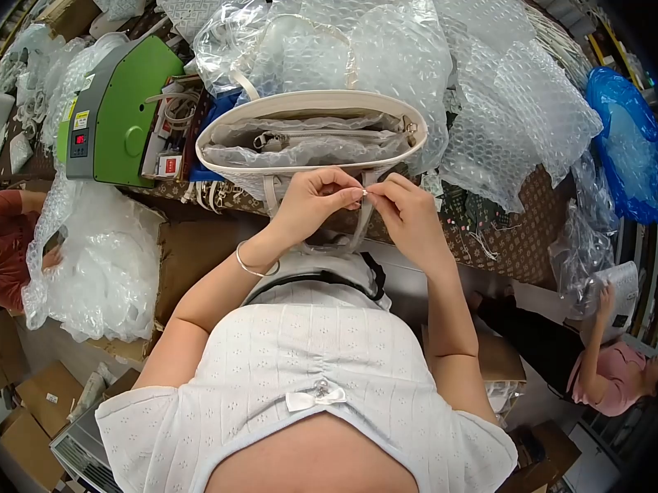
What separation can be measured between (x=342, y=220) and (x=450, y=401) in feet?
1.463

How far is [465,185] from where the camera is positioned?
1.752 feet

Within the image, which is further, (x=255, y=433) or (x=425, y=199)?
(x=425, y=199)

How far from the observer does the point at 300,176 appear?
0.280m

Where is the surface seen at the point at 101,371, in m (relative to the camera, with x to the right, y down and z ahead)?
(-2.059, 1.132, 1.377)

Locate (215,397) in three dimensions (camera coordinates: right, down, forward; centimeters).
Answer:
(-8.6, 11.7, 15.7)

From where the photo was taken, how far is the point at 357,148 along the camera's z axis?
1.208 ft

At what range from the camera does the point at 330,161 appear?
40.1cm

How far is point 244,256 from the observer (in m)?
0.299

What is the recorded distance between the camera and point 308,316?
0.256 meters

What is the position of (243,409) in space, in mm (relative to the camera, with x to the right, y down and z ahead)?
(-60, 119, 148)

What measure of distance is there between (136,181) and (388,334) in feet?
2.129

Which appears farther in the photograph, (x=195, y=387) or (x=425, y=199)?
(x=425, y=199)

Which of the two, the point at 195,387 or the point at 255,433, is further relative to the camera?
the point at 195,387

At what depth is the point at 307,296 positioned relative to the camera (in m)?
0.338

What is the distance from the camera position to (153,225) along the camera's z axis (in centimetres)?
75.3

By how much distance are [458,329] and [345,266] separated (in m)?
0.223

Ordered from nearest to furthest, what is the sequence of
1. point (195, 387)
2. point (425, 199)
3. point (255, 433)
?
point (255, 433)
point (195, 387)
point (425, 199)

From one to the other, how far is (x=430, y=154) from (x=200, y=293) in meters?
0.514

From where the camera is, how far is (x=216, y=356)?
0.207 m

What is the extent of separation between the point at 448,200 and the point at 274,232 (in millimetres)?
511

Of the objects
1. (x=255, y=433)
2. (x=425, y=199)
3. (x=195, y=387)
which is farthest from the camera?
(x=425, y=199)

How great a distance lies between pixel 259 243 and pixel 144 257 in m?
0.568
